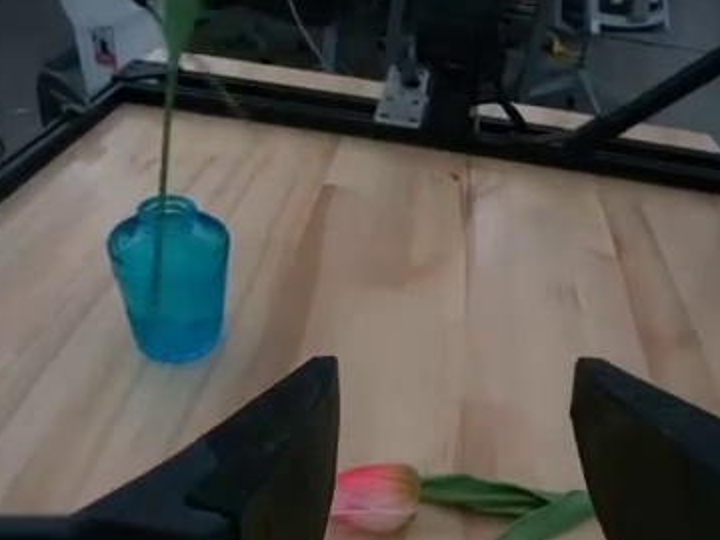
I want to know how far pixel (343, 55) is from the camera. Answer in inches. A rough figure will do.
around 115 inches
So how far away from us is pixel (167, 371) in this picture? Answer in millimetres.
around 413 millimetres
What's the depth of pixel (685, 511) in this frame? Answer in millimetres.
around 69 millimetres
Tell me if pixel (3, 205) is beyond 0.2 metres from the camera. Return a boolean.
true
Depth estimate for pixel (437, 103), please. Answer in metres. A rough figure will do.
around 0.70 metres
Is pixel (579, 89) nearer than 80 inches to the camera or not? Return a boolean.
false
